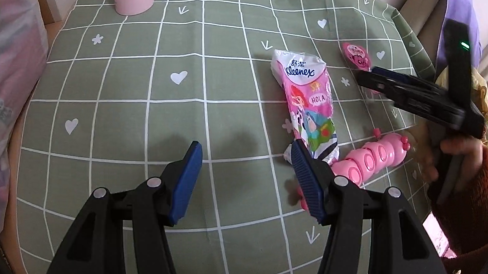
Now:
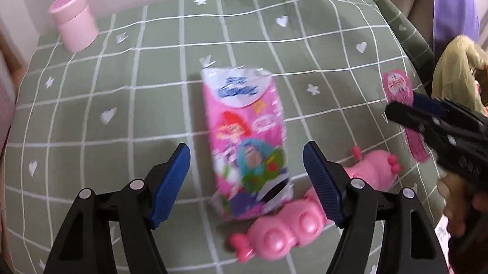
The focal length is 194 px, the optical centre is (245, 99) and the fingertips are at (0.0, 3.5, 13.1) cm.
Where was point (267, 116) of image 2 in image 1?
[320, 94]
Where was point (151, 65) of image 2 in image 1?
[216, 39]
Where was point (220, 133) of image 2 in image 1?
[292, 100]
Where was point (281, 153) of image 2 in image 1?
[331, 122]
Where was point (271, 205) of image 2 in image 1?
[325, 162]
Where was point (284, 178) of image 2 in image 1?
[334, 141]
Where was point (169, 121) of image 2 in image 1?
[240, 89]
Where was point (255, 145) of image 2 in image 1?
[311, 115]
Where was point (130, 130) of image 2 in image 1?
[203, 93]
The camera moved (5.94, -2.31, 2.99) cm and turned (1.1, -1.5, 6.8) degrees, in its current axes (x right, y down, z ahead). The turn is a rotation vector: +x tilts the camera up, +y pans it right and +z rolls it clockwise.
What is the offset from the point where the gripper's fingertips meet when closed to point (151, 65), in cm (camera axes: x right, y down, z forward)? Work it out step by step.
Match in image 1: (216, 39)
Lens distortion: too large to triangulate
Depth by eye ≈ 16.8 cm
Right of the camera ≈ -9.1 cm
Down from the camera ≈ -3.3 cm
Offset = (right, down, depth) − fingertips = (-9.1, -3.3, 16.8) − (0.0, 3.5, 13.1) = (-9.1, -6.8, 3.7) cm
Is that point where the fingertips would close? no
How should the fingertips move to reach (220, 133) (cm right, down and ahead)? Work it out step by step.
Match in image 1: (292, 100)
Lens distortion: small
Corrected for the turn = (292, 100) rotated by (-1.1, 1.5, -6.8) degrees = (297, 98)
Parallax in x = 297 − 220 = 77 px
Pixels from centre = 297 − 245 = 52 px
Depth = (focal length × move right − pixels from centre × move ahead) ÷ parallax = (194 × 5.94 − 52 × 2.99) ÷ 77 = (1152.36 − 155.48) ÷ 77 = 996.88 ÷ 77 = 12.9 cm
Right of the camera = (x − centre x) × depth ÷ focal length = (220 − 245) × 12.9 ÷ 194 = -1.7 cm
Down from the camera = (y − centre y) × depth ÷ focal length = (133 − 99) × 12.9 ÷ 194 = 2.3 cm
Offset = (right, down, depth) − fingertips = (-1.7, 2.3, 12.9) − (0.0, 3.5, 13.1) = (-1.7, -1.2, -0.2) cm
Is that point where the fingertips would close? maybe
